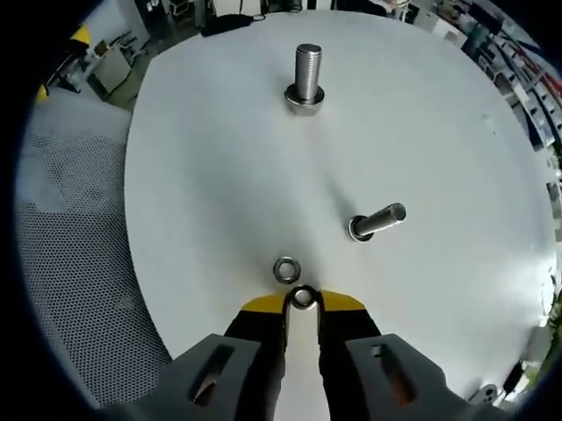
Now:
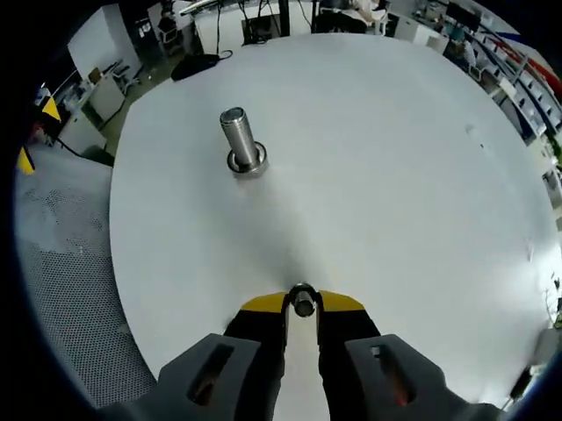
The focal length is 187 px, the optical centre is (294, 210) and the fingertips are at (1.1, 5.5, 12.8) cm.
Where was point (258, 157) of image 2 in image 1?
[317, 96]
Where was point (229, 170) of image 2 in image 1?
[283, 105]
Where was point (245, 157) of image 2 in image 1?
[307, 91]
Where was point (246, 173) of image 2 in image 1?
[304, 106]
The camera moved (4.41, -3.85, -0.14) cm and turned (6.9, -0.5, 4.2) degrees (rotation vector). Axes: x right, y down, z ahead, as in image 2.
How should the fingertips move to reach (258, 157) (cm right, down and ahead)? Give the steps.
Same point in image 1: (317, 96)
Lens distortion: noticeable, but triangulation still works here
With the camera's turn undone = (317, 96) rotated by (-6.9, 0.5, -4.2) degrees = (310, 123)
Parallax in x = 310 − 258 = 52 px
Pixels from centre = 310 − 294 = 16 px
Depth = (focal length × move right − pixels from centre × move ahead) ÷ parallax = (187 × 4.41 − 16 × (-0.14)) ÷ 52 = (824.67 − (-2.24)) ÷ 52 = 826.91 ÷ 52 = 15.9 cm
Right of the camera ≈ -3.2 cm
Down from the camera ≈ -4.7 cm
From the fingertips = (right, down, depth) − fingertips = (-3.2, -4.7, 15.9) − (1.1, 5.5, 12.8) = (-4.3, -10.2, 3.1) cm
Would the fingertips close on that exact spot? no
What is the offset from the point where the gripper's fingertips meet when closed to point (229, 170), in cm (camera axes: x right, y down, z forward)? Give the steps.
Same point in image 1: (283, 105)
Lens distortion: noticeable, but triangulation still works here
With the camera's turn undone = (283, 105) rotated by (-6.9, 0.5, -4.2) degrees = (279, 134)
Parallax in x = 279 − 229 = 50 px
Pixels from centre = 279 − 294 = -15 px
Depth = (focal length × move right − pixels from centre × move ahead) ÷ parallax = (187 × 4.41 − (-15) × (-0.14)) ÷ 50 = (824.67 − 2.1) ÷ 50 = 822.57 ÷ 50 = 16.5 cm
Right of the camera ≈ -6.1 cm
Down from the camera ≈ -3.8 cm
From the fingertips = (right, down, depth) − fingertips = (-6.1, -3.8, 16.5) − (1.1, 5.5, 12.8) = (-7.2, -9.3, 3.7) cm
Would the fingertips close on that exact spot? no
